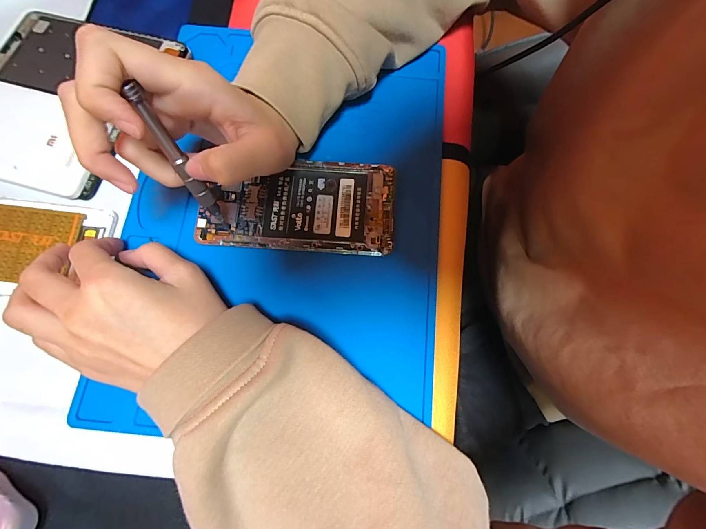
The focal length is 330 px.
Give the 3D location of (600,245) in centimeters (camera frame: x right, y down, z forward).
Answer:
(20.8, -1.6, 27.5)

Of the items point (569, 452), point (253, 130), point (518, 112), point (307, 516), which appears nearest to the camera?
point (307, 516)

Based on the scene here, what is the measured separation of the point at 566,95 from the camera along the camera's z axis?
0.291 m

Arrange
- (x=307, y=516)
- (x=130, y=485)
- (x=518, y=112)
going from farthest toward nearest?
(x=518, y=112) → (x=130, y=485) → (x=307, y=516)

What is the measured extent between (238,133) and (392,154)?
0.122 m

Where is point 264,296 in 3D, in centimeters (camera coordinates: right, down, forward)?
(-6.2, 2.2, 22.8)

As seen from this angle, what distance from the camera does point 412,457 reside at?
17.8 centimetres

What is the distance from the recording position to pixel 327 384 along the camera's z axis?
17.4 centimetres

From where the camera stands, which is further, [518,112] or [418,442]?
[518,112]

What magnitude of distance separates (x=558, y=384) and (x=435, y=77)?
10.57 inches

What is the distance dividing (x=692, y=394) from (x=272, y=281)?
9.91 inches

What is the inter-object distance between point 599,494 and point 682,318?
0.309 meters

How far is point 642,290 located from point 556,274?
0.084 metres

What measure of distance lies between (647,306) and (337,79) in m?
0.269

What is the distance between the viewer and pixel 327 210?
0.786ft

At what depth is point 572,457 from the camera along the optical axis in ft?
1.408

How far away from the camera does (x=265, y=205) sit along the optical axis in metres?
0.238

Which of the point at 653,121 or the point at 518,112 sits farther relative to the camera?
the point at 518,112

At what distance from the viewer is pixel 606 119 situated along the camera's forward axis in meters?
0.245

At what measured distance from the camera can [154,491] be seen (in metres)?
0.200

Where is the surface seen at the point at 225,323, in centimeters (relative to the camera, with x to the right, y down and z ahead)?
(-7.0, 3.2, 18.0)

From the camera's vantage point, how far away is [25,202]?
0.248 metres
